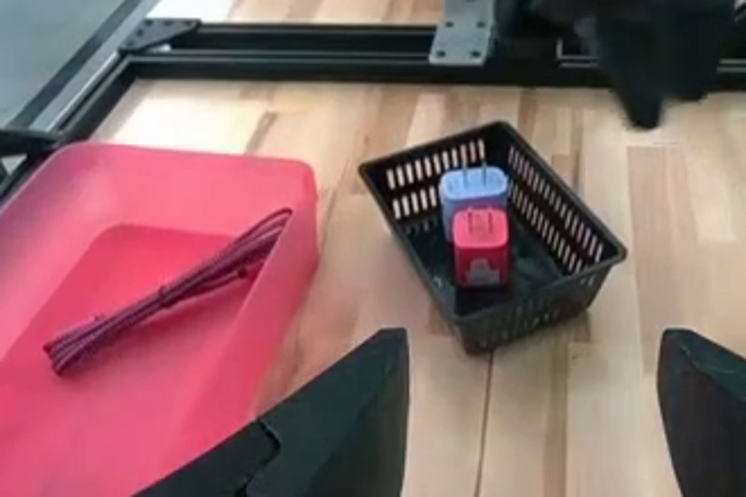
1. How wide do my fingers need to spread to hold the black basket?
About 11.2cm.
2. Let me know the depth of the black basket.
About 47.2cm.
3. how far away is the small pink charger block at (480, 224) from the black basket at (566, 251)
About 6.0cm.
